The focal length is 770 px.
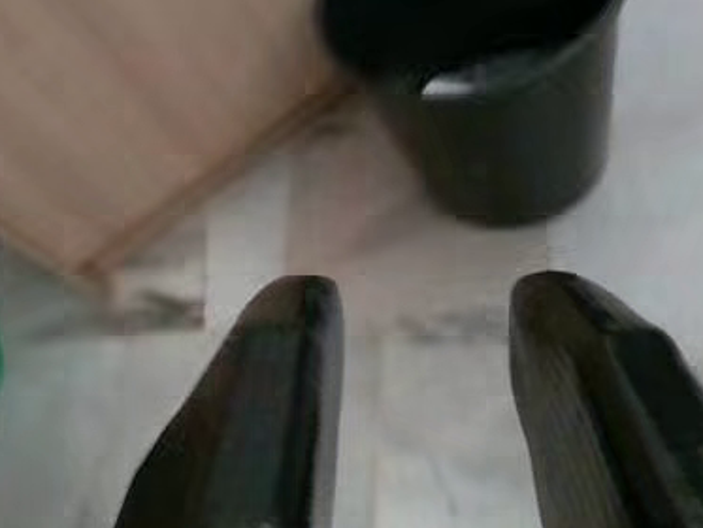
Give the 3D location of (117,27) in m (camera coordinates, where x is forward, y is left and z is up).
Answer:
(0.762, 0.233, 0.236)

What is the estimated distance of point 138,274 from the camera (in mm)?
1031

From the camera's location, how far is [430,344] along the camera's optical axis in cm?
85.0

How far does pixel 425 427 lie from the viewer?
2.653 ft

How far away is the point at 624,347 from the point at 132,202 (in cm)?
91.0

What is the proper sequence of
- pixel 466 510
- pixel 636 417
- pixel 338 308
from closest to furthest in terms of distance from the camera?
pixel 636 417 → pixel 338 308 → pixel 466 510

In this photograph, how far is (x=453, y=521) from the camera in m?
0.754

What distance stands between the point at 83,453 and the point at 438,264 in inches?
18.82

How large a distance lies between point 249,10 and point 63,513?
0.611 metres

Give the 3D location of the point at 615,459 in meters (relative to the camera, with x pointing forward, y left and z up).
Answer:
(0.063, -0.022, -0.016)

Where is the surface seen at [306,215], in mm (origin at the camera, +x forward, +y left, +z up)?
(980, 58, 62)

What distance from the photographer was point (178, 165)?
3.034 feet

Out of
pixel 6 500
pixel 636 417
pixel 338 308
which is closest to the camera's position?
pixel 636 417

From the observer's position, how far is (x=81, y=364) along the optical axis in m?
0.993

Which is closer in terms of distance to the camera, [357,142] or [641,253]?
[641,253]

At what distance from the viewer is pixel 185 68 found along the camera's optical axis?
0.838 m

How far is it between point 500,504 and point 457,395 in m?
0.121

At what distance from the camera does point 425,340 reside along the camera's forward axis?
33.67 inches

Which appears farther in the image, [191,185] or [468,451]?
[191,185]

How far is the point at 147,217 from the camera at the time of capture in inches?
37.82

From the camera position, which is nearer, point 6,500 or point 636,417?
point 636,417

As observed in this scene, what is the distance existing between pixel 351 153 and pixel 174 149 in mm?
229
